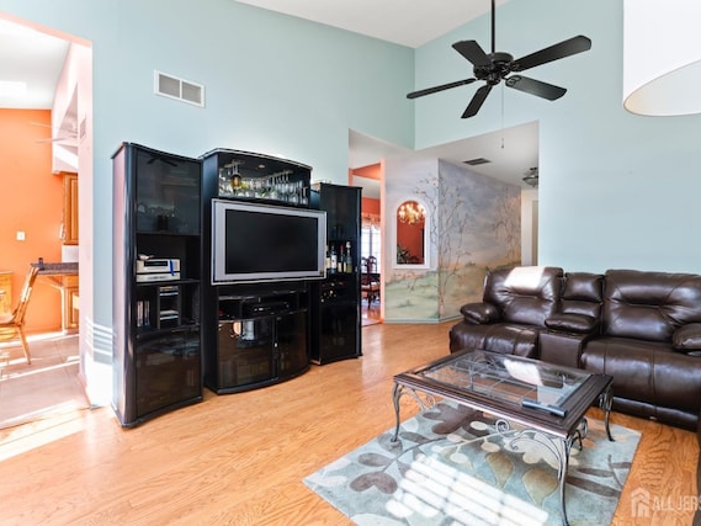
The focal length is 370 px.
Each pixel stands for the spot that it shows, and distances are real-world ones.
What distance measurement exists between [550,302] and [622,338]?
0.68 meters

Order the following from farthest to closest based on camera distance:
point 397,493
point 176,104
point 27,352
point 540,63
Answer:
point 27,352 > point 176,104 > point 540,63 > point 397,493

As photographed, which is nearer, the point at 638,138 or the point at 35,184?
the point at 638,138

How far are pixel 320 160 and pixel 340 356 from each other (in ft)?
7.46

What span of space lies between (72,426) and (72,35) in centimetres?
279

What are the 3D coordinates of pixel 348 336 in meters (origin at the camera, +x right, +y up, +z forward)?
(-0.02, -0.84, 4.19)

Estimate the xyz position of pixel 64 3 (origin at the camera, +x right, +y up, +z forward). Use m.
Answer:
(-2.03, 1.86, 2.73)

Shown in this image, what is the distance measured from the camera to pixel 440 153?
5848mm

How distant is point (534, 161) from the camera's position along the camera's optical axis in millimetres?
6308

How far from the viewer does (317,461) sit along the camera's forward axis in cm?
214

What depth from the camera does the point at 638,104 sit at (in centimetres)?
82

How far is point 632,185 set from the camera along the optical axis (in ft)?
12.3

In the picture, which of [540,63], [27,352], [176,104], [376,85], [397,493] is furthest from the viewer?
[376,85]

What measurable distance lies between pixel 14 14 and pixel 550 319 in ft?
15.0

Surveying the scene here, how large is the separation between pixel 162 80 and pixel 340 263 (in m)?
2.37

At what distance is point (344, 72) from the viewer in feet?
15.2

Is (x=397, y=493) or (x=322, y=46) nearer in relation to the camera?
(x=397, y=493)

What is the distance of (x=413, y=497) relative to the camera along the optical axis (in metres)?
1.81

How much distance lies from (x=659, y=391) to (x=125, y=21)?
190 inches

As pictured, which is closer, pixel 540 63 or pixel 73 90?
pixel 540 63

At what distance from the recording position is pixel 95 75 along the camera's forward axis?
2902 millimetres

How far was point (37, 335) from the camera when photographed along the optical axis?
526cm

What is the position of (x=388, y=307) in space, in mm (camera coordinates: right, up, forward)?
(667, -757, 6300)
